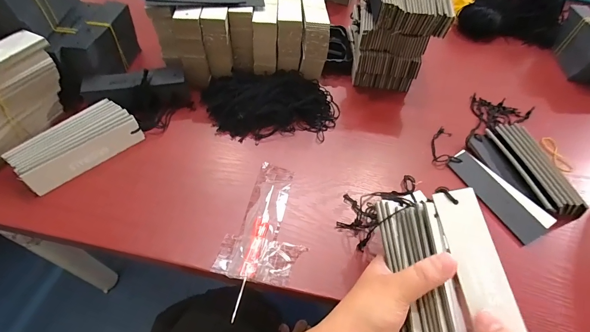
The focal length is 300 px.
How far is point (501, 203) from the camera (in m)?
0.365
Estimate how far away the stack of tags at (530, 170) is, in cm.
38.6
